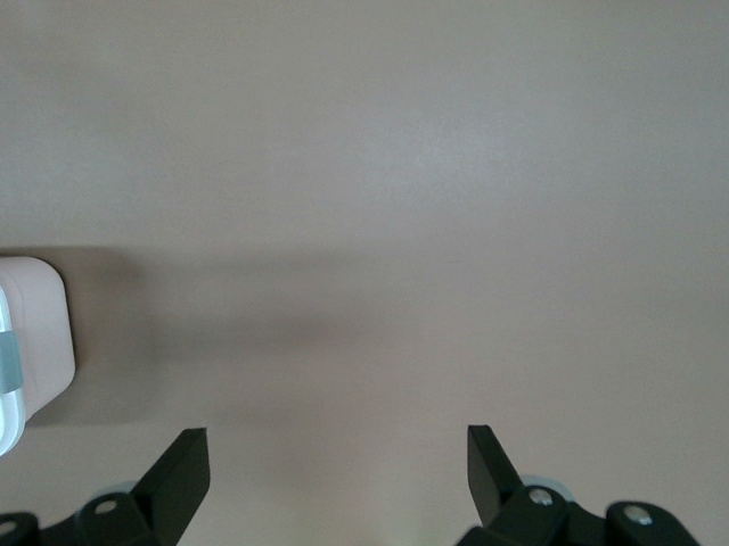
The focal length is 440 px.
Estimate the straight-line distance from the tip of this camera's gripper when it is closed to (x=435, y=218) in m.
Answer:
0.447

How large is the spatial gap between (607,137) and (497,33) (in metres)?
0.192

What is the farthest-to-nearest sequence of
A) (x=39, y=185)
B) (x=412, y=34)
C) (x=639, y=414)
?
(x=639, y=414), (x=39, y=185), (x=412, y=34)

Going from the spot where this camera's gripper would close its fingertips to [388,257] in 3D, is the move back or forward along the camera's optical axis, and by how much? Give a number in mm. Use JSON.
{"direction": "forward", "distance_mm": 424}

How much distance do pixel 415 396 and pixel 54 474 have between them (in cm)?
54.6

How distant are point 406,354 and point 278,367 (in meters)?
0.179

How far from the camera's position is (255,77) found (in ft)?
1.808

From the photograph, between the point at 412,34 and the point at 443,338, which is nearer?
the point at 412,34

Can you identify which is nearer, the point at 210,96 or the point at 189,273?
the point at 210,96

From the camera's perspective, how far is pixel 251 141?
1.851 ft

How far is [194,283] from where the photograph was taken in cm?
59.6

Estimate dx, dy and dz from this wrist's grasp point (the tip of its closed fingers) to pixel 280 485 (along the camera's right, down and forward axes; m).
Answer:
(-0.117, 0.251, 0.482)

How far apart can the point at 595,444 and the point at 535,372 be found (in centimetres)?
14.4

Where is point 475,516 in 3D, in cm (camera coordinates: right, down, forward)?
(16.2, 36.2, 65.3)

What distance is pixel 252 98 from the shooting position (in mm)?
555

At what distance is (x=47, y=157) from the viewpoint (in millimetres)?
569

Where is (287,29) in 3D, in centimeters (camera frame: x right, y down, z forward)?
(-9.8, -30.4, 54.1)

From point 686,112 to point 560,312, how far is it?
29.7 cm

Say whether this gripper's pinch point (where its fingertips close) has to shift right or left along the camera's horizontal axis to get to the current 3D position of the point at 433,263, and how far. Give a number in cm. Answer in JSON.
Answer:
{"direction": "right", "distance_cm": 9.9}

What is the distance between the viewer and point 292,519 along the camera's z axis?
65.6 cm

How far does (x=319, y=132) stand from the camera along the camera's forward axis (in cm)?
56.2

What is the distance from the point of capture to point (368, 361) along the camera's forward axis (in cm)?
61.3

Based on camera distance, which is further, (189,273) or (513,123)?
(189,273)

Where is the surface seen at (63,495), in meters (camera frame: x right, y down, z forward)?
(-0.454, 0.330, 0.653)

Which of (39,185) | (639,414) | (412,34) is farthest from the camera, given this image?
(639,414)

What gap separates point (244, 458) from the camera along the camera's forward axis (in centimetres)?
63.9

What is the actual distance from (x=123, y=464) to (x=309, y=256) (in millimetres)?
417
